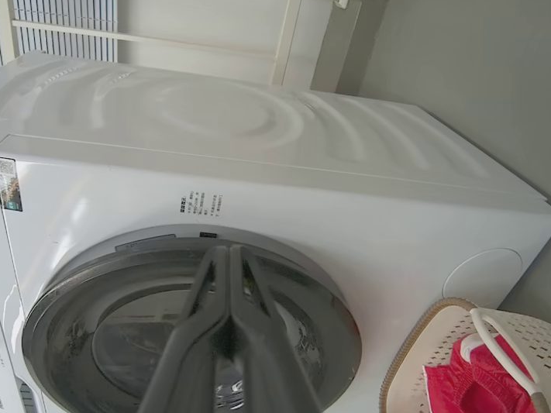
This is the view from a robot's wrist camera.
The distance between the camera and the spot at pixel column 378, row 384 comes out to 63.2 cm.
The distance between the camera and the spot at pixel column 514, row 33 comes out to 65.9 cm.
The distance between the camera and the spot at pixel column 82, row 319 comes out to 44.7 cm.
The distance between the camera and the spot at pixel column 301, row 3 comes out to 118.4 cm.
